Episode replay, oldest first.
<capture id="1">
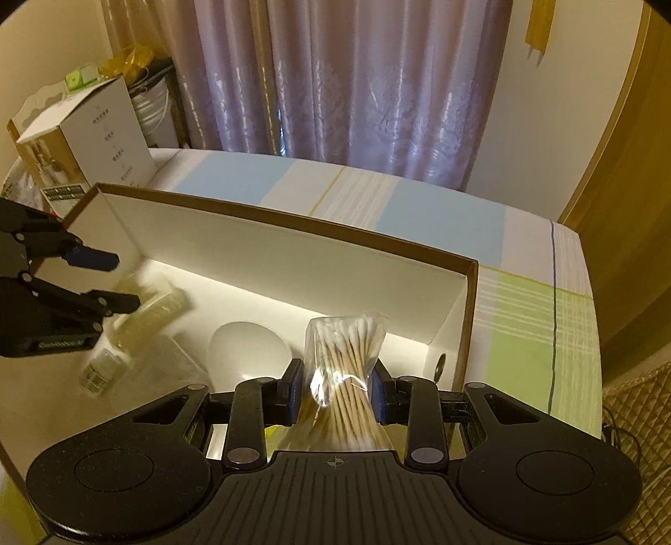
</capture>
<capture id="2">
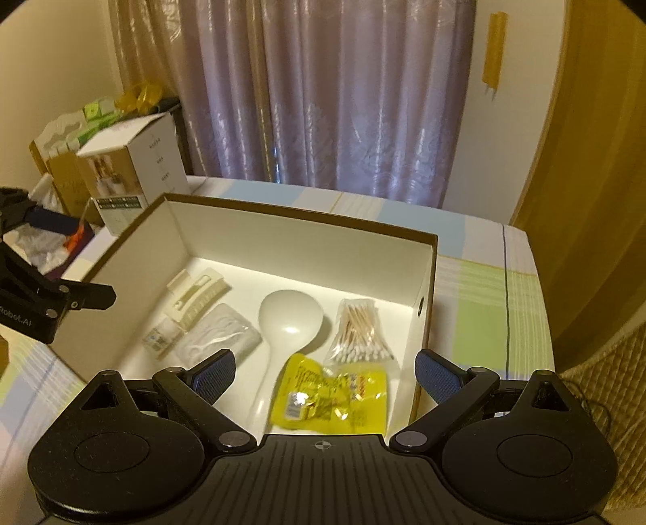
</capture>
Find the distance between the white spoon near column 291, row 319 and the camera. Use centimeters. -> 33.2cm
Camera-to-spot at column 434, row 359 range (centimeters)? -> 11.1cm
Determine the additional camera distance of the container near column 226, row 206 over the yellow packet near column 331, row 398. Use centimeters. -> 5.3cm
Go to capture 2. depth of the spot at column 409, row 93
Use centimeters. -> 103.1cm
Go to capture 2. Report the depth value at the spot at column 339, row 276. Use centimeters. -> 35.9cm
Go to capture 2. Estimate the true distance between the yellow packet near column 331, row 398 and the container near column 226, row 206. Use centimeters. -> 23.9cm
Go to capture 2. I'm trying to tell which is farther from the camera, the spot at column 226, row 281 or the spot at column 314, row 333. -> the spot at column 226, row 281
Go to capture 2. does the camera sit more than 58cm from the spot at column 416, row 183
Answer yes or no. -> yes
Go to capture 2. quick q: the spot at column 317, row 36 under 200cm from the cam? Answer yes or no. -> yes
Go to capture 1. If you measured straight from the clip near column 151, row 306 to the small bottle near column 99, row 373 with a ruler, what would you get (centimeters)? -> 8.6cm
